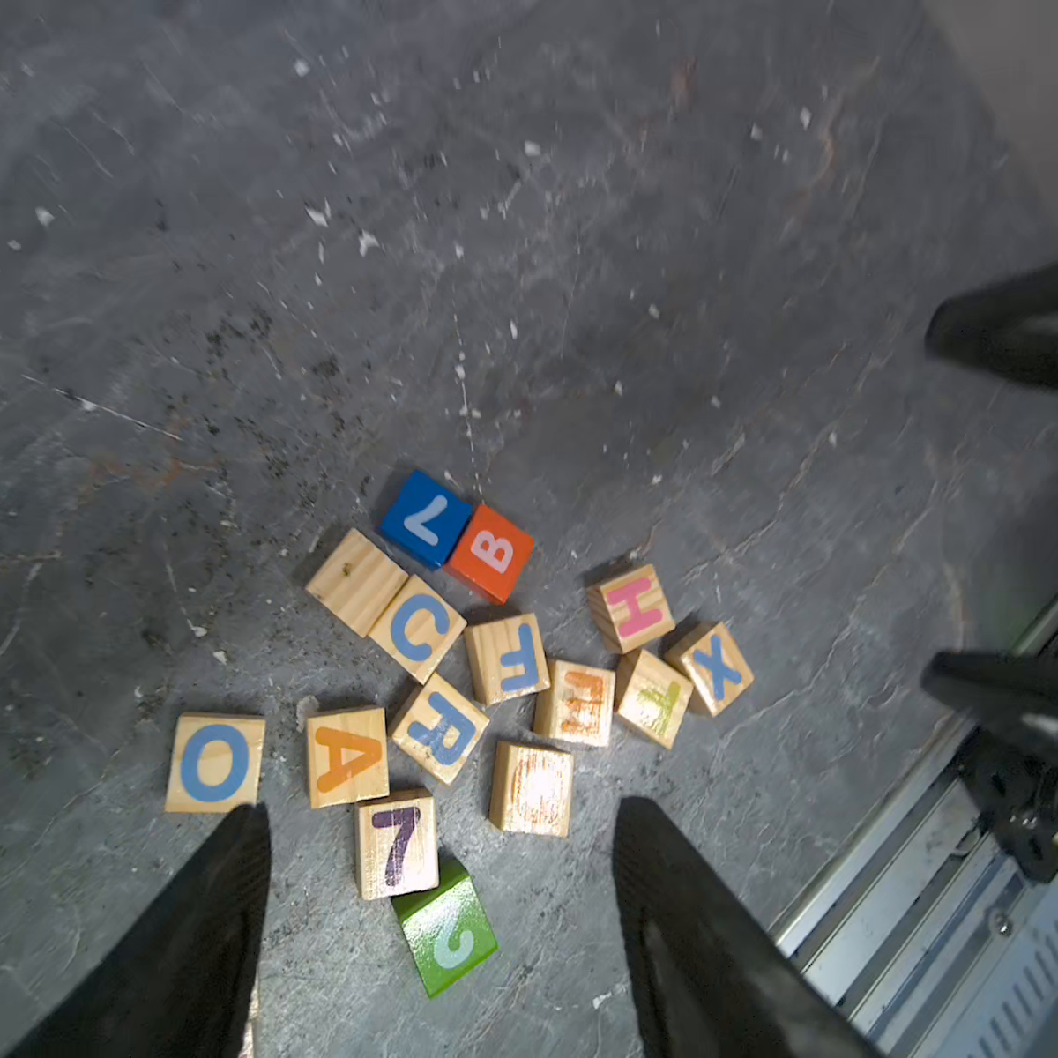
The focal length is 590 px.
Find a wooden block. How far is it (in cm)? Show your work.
Position in the image: (359, 578)
Edges: (334, 613), (382, 552)
Size in pixels = √((382 - 334)² + (613 - 552)²) = 78 px
Physical size ≈ 2.9 cm
Distance from the camera = focal length · physical size / size in pixels = 590 · 2.9 / 78 = 21.9 cm
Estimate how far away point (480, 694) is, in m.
0.24
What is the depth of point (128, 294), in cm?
24.4
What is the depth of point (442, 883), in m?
0.22
